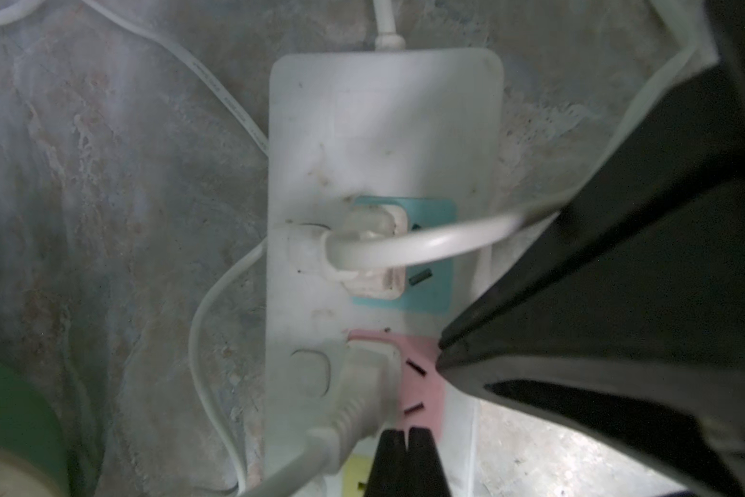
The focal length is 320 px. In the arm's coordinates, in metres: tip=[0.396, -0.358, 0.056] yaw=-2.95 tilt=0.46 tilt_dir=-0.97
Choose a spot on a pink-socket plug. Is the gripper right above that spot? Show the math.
Pink-socket plug: at (367, 382)
Spot straight below the gripper: (413, 422)
Error right in the picture ≈ -0.012 m
Error up in the picture ≈ 0.016 m
Picture right, in the arm's axes = (cos(yaw), sin(yaw)) = (cos(-2.95), sin(-2.95)) = (-0.982, -0.190)
Picture up, in the arm's axes = (-sin(yaw), cos(yaw)) = (0.190, -0.982)
Move = error right · picture right + error up · picture up = -0.012 · (-0.982, -0.190) + 0.016 · (0.190, -0.982) = (0.015, -0.013) m
Target = tip + move = (0.396, -0.358) + (0.015, -0.013) = (0.411, -0.371) m
Distance to move = √(0.015² + (-0.013)²) = 0.01985 m
Lined up (within 0.02 m)? 0.01985 < 0.02, so yes
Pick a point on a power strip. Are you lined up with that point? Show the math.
Power strip: at (384, 119)
Spot straight below the gripper: (413, 422)
Error right in the picture ≈ -0.010 m
Error up in the picture ≈ 0.093 m
Picture right, in the arm's axes = (cos(yaw), sin(yaw)) = (cos(-2.95), sin(-2.95)) = (-0.982, -0.190)
Picture up, in the arm's axes = (-sin(yaw), cos(yaw)) = (0.190, -0.982)
Move = error right · picture right + error up · picture up = -0.010 · (-0.982, -0.190) + 0.093 · (0.190, -0.982) = (0.027, -0.089) m
Target = tip + move = (0.396, -0.358) + (0.027, -0.089) = (0.423, -0.447) m
Distance to move = √(0.027² + (-0.089)²) = 0.093 m
Lined up (within 0.02 m)? 0.093 ≥ 0.02, so no
